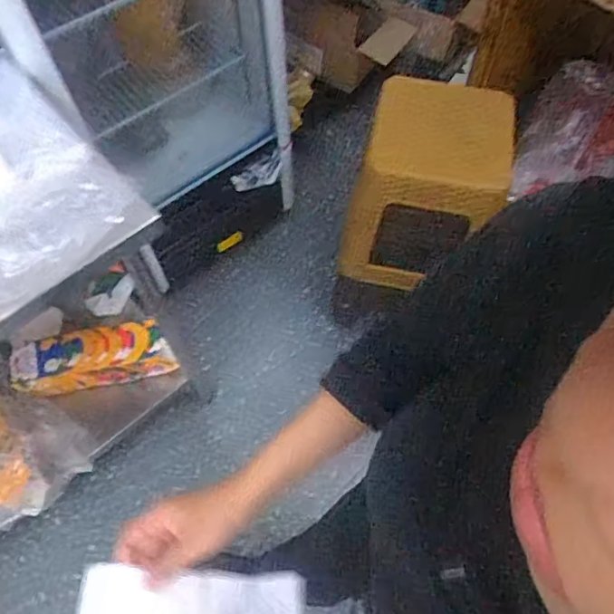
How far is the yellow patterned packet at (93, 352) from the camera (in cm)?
129.5
